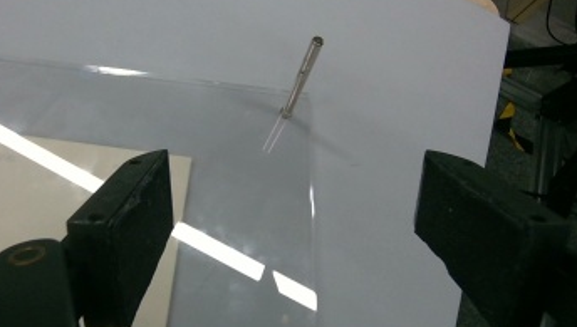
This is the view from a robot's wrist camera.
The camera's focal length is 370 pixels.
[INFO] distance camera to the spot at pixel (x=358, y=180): 23.0 cm
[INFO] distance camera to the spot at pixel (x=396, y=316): 20.5 cm
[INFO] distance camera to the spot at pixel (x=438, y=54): 29.1 cm
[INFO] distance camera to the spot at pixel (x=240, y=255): 19.4 cm
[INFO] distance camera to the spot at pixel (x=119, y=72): 21.5 cm
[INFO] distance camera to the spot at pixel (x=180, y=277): 18.2 cm
